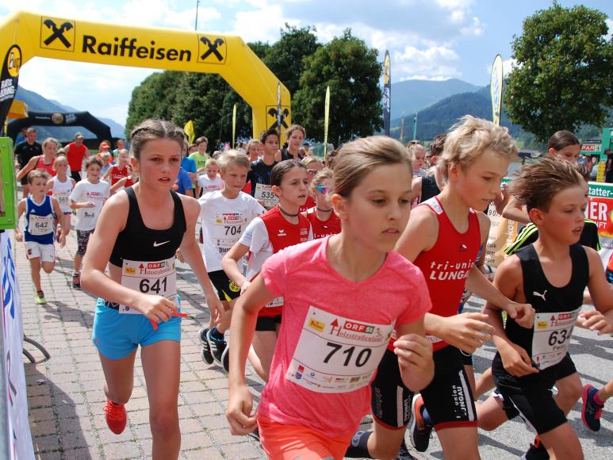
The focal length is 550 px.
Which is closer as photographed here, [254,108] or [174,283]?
[174,283]

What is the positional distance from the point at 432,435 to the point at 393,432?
56.9 inches

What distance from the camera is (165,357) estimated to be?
2.96 meters

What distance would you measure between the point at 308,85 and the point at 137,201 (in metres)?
44.2

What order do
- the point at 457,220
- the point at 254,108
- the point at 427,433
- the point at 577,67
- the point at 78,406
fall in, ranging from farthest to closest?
the point at 577,67 → the point at 254,108 → the point at 78,406 → the point at 427,433 → the point at 457,220

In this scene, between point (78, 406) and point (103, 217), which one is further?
point (78, 406)

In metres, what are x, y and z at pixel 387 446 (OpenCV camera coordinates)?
(0.43, 1.14, 2.91)

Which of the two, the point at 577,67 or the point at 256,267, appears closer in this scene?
the point at 256,267

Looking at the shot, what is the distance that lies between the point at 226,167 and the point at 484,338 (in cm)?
386

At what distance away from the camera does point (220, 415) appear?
4075 millimetres

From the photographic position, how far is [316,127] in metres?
44.9

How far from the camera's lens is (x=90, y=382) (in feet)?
15.0

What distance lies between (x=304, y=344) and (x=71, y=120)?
1618 inches

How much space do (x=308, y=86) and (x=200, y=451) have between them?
145ft

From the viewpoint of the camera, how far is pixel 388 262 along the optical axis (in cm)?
212

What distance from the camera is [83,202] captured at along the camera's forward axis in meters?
8.19

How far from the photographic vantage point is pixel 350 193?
2.02 meters

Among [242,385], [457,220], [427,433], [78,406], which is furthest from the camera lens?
[78,406]

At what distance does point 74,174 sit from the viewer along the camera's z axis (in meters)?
16.6

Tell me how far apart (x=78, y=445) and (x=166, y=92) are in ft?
250

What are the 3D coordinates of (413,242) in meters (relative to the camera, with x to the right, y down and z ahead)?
(0.52, 0.06, 2.68)

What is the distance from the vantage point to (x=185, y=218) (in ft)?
11.0

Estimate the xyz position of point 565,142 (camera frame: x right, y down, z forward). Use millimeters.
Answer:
(2222, -754, 4790)
